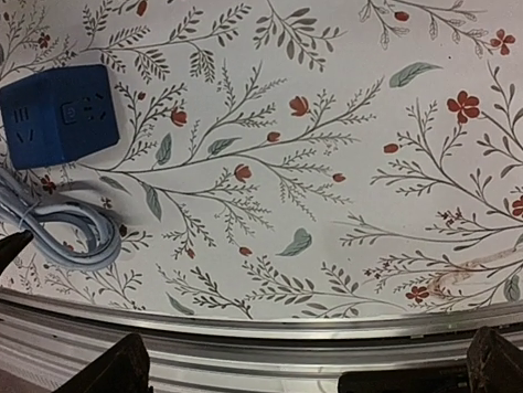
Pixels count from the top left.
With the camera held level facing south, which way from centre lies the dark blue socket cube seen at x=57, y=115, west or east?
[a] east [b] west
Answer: [a] east
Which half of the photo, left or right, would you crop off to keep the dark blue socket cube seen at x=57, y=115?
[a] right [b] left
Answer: [a] right
